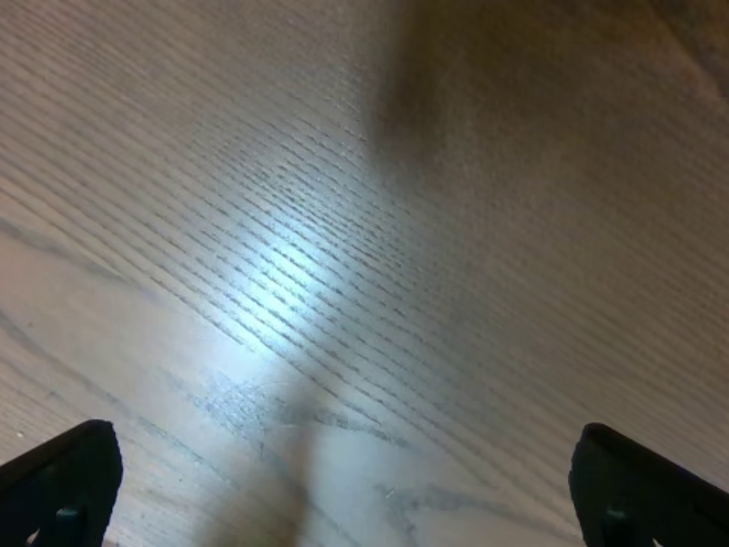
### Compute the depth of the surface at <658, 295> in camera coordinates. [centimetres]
19.9 cm.

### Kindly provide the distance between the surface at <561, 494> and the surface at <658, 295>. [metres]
0.105 m.

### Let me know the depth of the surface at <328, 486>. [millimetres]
247 mm.

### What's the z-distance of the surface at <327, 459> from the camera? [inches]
9.5 in.

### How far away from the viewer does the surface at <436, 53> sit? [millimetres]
177 mm.

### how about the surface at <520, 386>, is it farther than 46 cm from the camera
No.

